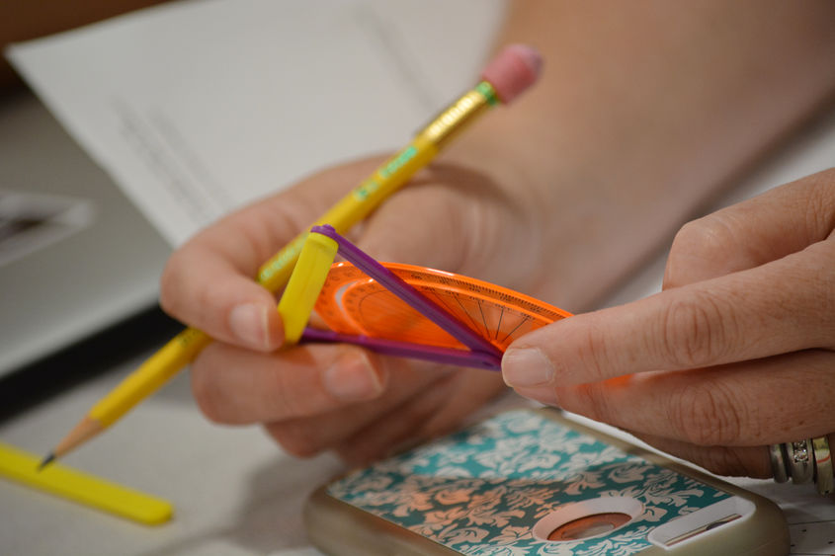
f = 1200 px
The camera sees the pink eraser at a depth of 316 millimeters.
